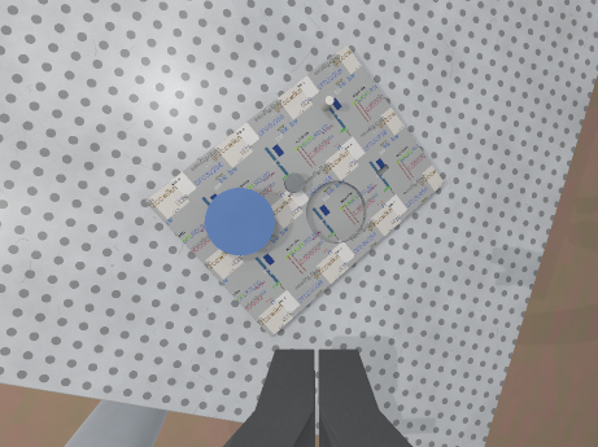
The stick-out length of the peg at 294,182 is 8 mm.
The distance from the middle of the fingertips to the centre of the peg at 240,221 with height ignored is 41 mm.
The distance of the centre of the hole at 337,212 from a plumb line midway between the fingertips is 66 mm.
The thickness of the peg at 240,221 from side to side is 51 mm.
